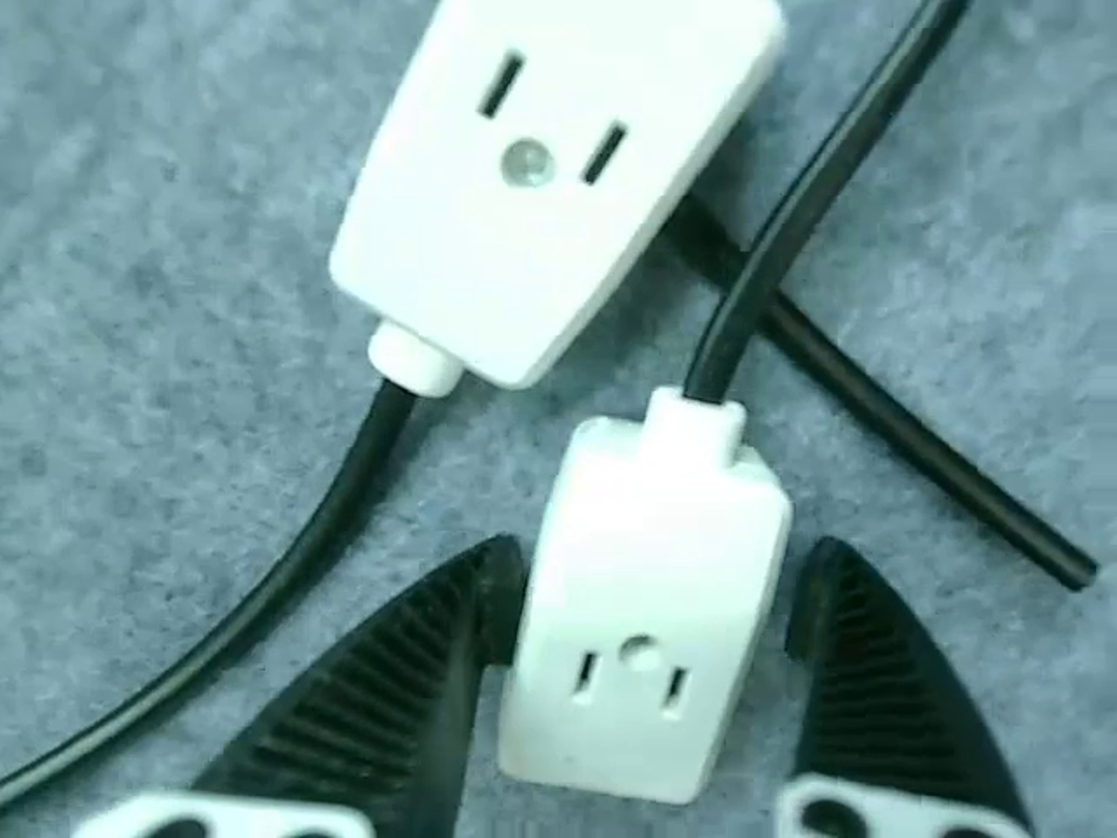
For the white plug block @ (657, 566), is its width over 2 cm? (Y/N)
Y
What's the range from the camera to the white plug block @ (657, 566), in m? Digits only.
0.112
